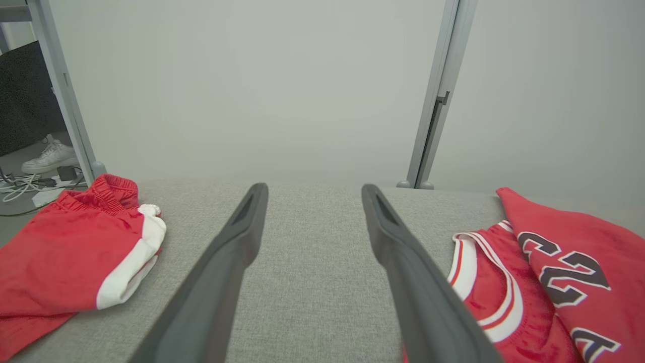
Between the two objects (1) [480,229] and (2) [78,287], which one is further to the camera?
(1) [480,229]

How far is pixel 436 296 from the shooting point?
0.061m

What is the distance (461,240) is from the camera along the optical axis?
29.7 centimetres

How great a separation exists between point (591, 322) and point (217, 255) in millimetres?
275

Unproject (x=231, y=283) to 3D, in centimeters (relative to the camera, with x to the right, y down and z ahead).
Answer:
(-2.4, 2.9, 6.6)

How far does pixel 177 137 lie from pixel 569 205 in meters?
0.931

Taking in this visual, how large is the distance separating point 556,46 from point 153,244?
898mm

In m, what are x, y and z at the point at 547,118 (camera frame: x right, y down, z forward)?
(0.608, -0.158, 0.641)

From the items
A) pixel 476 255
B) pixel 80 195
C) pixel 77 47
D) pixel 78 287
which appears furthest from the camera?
pixel 77 47

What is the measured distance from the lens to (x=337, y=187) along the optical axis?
43.6 centimetres

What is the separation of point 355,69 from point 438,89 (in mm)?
224

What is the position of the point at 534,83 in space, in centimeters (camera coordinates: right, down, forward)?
(54.5, -23.8, 60.7)

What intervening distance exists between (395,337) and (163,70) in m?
0.770

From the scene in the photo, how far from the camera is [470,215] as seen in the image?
365mm

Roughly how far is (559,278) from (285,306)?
0.248 metres

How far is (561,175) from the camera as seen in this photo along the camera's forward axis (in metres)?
0.709

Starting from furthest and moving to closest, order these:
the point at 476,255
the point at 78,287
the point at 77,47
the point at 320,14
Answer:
the point at 77,47 → the point at 320,14 → the point at 476,255 → the point at 78,287

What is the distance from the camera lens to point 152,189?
420mm

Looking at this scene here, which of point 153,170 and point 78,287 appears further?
point 153,170

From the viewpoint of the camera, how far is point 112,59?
0.632 meters

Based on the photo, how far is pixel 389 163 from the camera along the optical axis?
0.724m

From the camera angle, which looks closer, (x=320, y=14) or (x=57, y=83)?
(x=320, y=14)

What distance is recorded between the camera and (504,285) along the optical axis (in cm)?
23.5
